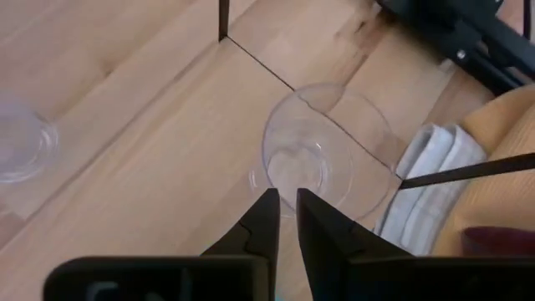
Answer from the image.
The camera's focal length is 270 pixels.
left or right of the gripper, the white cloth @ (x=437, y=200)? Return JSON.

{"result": "right"}

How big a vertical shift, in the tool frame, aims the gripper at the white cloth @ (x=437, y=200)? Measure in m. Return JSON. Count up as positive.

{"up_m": -0.077}

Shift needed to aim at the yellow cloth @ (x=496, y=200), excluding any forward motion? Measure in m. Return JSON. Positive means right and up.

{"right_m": 0.189, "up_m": -0.065}

